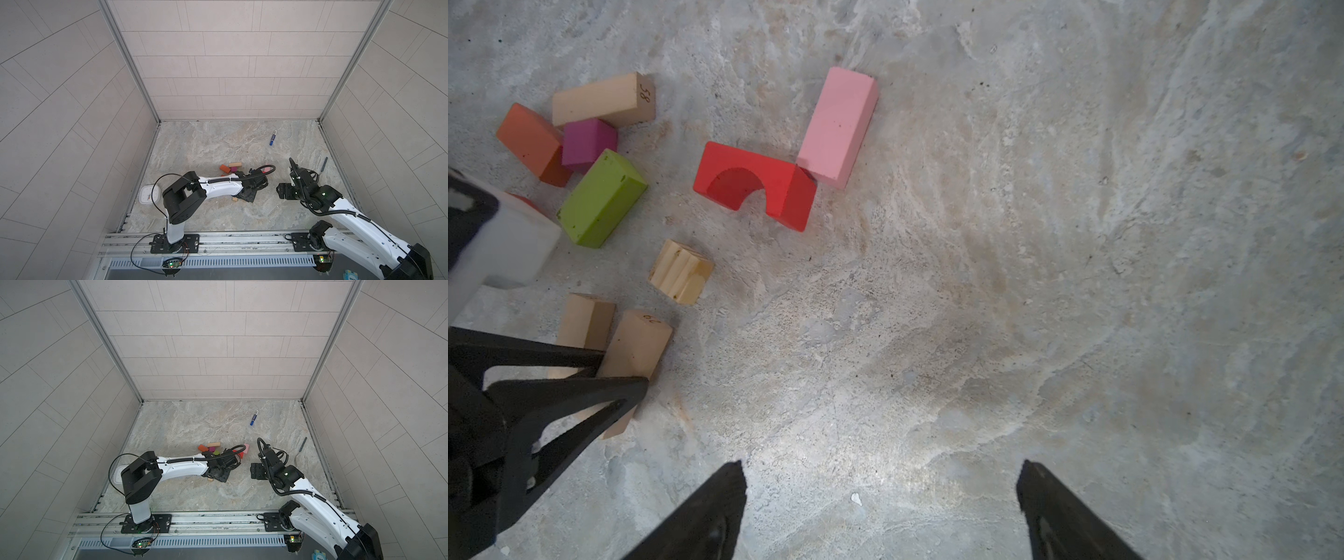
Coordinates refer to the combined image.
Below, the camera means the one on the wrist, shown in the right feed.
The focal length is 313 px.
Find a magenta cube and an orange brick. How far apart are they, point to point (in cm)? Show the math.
Magenta cube: pixel (588, 143), depth ≈ 22.2 cm
Orange brick: pixel (532, 143), depth ≈ 23.2 cm
Gap in the image plane ≈ 5.1 cm
Depth gap = 23.2 − 22.2 = 1.0 cm
Straight-line distance = √(gap in the image plane² + depth gap²) = √(5.1² + 1.0²) = 5.2 cm
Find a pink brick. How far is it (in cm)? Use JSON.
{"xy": [838, 125], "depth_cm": 18.4}
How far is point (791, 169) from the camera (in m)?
0.172
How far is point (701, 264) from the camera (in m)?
0.202
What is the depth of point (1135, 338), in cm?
16.2
